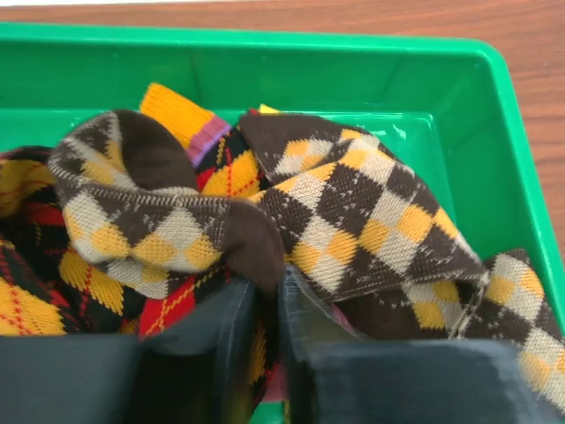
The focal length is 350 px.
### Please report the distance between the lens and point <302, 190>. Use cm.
Close to 14.2 cm.

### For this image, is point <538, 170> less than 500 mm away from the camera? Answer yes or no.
Yes

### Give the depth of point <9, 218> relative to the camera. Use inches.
The camera is 5.9 in from point <9, 218>.

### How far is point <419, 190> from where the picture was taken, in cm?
Looks like 13.4 cm.

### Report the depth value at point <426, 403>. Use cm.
The depth is 2.9 cm.

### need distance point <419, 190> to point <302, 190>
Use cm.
Around 4.6 cm, point to point.

